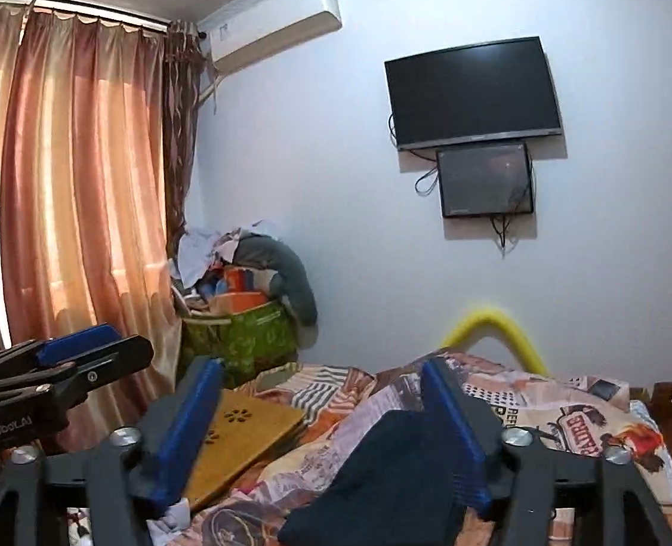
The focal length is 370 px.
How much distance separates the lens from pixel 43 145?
47.14 inches

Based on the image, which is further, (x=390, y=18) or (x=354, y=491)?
(x=390, y=18)

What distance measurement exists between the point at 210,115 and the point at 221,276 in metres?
1.087

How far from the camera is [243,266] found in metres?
1.838

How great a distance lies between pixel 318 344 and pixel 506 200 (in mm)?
1186

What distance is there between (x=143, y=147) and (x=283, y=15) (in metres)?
1.049

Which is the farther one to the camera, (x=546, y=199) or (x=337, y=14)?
(x=337, y=14)

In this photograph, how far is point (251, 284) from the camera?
1815 mm

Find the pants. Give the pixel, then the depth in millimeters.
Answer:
[382,496], 457 millimeters

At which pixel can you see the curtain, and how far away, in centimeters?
(48,175), 123.9 centimeters

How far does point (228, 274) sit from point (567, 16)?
208.2 cm

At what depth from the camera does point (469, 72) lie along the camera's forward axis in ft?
4.330

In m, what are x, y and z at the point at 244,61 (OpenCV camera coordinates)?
(-0.534, -1.279, 1.935)

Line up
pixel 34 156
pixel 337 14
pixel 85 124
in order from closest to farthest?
pixel 34 156
pixel 85 124
pixel 337 14

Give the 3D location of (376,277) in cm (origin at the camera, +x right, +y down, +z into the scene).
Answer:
(19.2, 2.0, 174.5)

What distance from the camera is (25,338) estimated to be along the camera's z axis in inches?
45.00

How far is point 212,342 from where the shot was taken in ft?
5.577

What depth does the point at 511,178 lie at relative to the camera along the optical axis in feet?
4.320

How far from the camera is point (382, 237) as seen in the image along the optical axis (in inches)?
67.07
